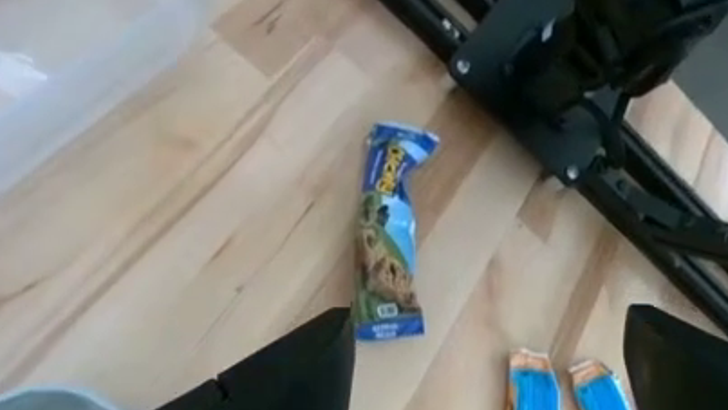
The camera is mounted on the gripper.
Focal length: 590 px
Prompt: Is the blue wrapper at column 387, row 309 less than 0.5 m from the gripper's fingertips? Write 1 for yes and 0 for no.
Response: 1

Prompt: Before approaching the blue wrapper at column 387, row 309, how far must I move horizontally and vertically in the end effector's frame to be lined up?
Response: left: 0.040 m, down: 0.090 m

